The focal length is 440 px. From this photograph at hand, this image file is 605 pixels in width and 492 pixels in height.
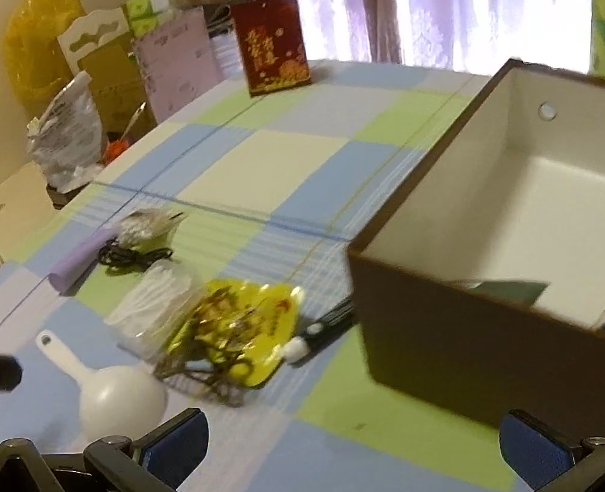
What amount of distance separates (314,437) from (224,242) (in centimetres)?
23.4

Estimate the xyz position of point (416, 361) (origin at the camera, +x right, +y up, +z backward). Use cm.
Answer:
(6.5, -6.6, -24.5)

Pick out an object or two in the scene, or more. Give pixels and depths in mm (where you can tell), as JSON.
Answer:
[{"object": "dark green card package", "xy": [499, 290]}, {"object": "brown cardboard box", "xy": [534, 364], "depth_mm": 187}]

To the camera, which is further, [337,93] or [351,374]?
[337,93]

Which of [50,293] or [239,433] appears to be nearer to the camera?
[239,433]

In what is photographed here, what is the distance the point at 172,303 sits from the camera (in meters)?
0.359

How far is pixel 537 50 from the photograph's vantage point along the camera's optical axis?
1.255 meters

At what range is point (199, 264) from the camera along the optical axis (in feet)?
1.404

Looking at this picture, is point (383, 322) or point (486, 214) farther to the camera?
point (486, 214)

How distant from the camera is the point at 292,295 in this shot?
0.329 metres

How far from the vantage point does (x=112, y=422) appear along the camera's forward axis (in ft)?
0.937

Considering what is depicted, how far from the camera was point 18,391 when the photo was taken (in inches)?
13.66

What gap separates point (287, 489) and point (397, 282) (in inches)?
5.72

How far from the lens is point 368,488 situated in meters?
0.235

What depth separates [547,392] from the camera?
0.193 meters

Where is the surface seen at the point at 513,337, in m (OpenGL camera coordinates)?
(0.096, -0.040, -0.185)

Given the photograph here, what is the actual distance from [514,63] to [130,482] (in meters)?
0.481

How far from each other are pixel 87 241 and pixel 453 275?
392 mm
